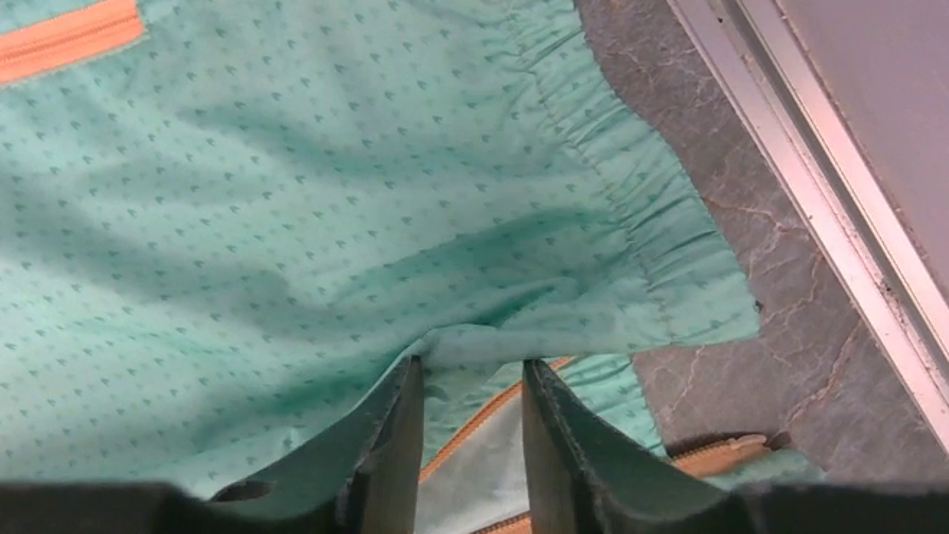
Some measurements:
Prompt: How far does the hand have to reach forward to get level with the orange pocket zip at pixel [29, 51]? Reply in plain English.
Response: 0.073 m in the pointing direction.

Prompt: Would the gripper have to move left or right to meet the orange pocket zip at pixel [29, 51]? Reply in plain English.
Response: Confirmed: left.

